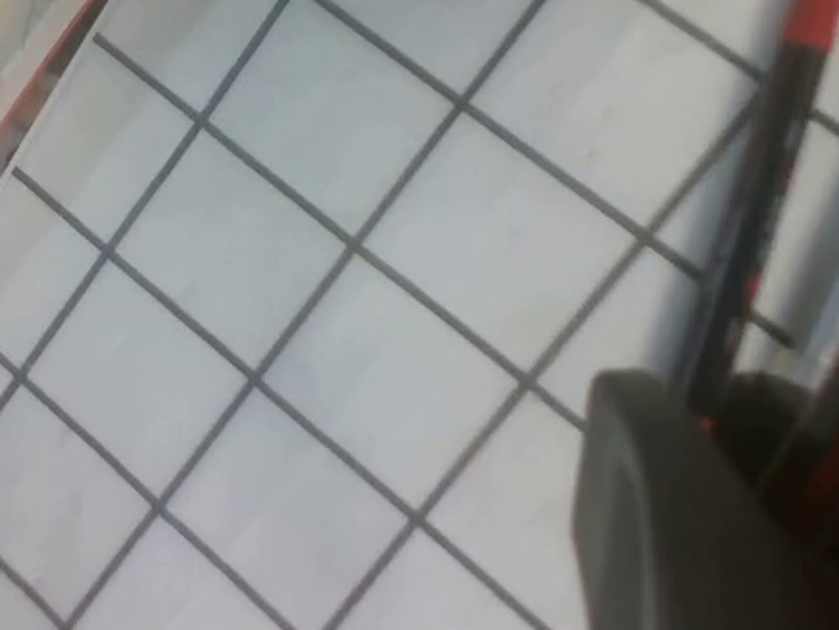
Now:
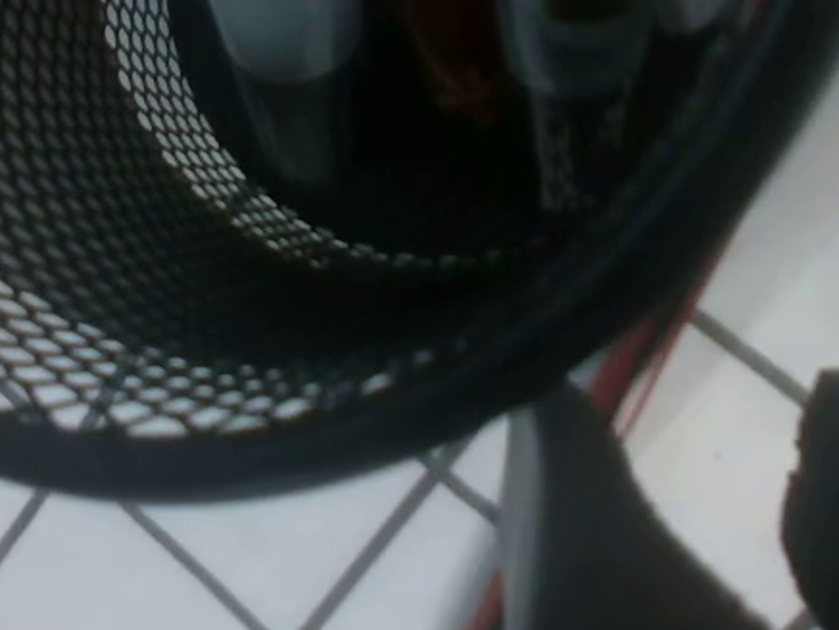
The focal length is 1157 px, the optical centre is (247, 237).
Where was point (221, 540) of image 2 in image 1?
[317, 172]
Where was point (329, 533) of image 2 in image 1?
[395, 157]
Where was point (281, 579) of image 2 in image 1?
[359, 193]
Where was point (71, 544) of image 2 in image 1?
[204, 188]
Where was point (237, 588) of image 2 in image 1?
[327, 204]
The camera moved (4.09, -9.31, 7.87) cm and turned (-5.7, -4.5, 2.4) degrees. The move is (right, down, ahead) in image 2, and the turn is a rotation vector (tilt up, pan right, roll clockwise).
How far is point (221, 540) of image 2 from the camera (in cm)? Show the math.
Same point in image 1: (317, 172)
Lens distortion: small
With the camera's turn undone = (317, 172) rotated by (5.7, 4.5, -2.4) degrees = (405, 50)
Parallax in y = 50 − 540 = -490 px
Pixels from centre = 50 − 237 = -187 px
Depth = (focal length × move down − pixels from centre × move ahead) ÷ parallax = (1157 × (-9.31) − (-187) × 7.87) ÷ (-490) = (-10771.67 − (-1471.69)) ÷ (-490) = -9299.98 ÷ (-490) = 19.0 cm
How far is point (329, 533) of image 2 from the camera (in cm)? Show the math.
Same point in image 1: (395, 157)
Lens distortion: small
With the camera's turn undone = (395, 157) rotated by (5.7, 4.5, -2.4) degrees = (485, 30)
Parallax in y = 30 − 533 = -503 px
Pixels from centre = 30 − 237 = -207 px
Depth = (focal length × move down − pixels from centre × move ahead) ÷ parallax = (1157 × (-9.31) − (-207) × 7.87) ÷ (-503) = (-10771.67 − (-1629.09)) ÷ (-503) = -9142.58 ÷ (-503) = 18.2 cm
